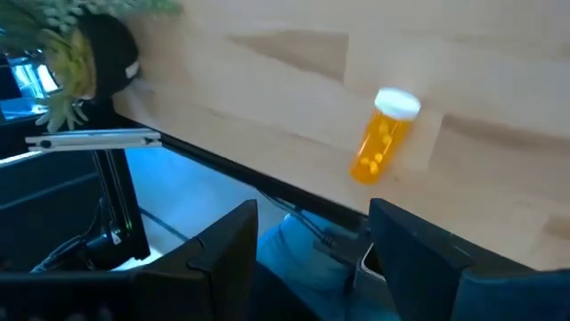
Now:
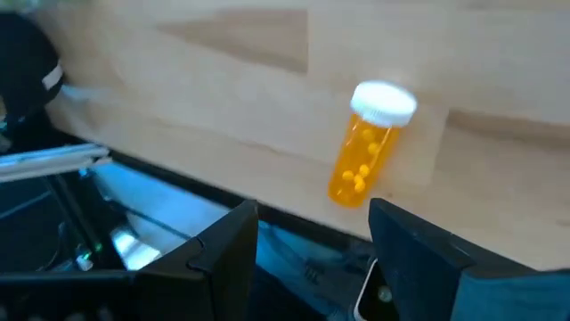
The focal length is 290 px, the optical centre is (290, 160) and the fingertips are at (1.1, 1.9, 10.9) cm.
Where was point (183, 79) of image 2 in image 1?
[241, 79]
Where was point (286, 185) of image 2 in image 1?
[313, 170]
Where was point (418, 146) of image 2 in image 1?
[420, 141]
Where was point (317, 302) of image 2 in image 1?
[331, 260]
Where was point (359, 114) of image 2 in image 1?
[379, 111]
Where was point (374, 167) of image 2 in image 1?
[386, 154]
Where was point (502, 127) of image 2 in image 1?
[481, 130]
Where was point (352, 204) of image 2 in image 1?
[368, 182]
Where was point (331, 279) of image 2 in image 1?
[343, 245]
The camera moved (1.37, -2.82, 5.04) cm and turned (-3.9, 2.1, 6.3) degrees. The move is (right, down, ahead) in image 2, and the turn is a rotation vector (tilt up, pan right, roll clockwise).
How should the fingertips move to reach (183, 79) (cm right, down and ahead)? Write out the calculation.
Same point in image 1: (241, 79)
Lens distortion: small
Without the rotation = (241, 79) rotated by (3.9, -2.1, -6.3) degrees = (219, 63)
Disparity in x = 219 - 183 = 36 px
Pixels from centre = 219 - 290 = -71 px
Depth = (focal length * move right - pixels from centre * move ahead) / disparity = (290 * 1.37 - (-71) * 5.04) / 36 = (397.3 - (-357.84)) / 36 = 755.14 / 36 = 21.0 cm
Right of the camera = (x - centre x) * depth / focal length = (183 - 290) * 21.0 / 290 = -7.7 cm
Down from the camera = (y - centre y) * depth / focal length = (79 - 160) * 21.0 / 290 = -5.9 cm
From the fingertips = (right, down, depth) - fingertips = (-7.7, -5.9, 21.0) - (1.1, 1.9, 10.9) = (-8.8, -7.8, 10.1) cm
If I closed now, would that point be between the fingertips? no
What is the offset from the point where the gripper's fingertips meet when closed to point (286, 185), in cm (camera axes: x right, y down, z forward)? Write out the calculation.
Same point in image 1: (313, 170)
Lens distortion: small
Without the rotation = (313, 170) rotated by (3.9, -2.1, -6.3) degrees = (302, 148)
Disparity in y = 148 - 185 = -37 px
Pixels from centre = 148 - 160 = -12 px
Depth = (focal length * move down - pixels from centre * move ahead) / disparity = (290 * (-2.82) - (-12) * 5.04) / (-37) = (-817.8 - (-60.48)) / (-37) = -757.32 / (-37) = 20.5 cm
Right of the camera = (x - centre x) * depth / focal length = (286 - 290) * 20.5 / 290 = -0.3 cm
Down from the camera = (y - centre y) * depth / focal length = (185 - 160) * 20.5 / 290 = 1.8 cm
From the fingertips = (right, down, depth) - fingertips = (-0.3, 1.8, 20.5) - (1.1, 1.9, 10.9) = (-1.4, -0.1, 9.6) cm
If I closed now, would that point be between the fingertips? no
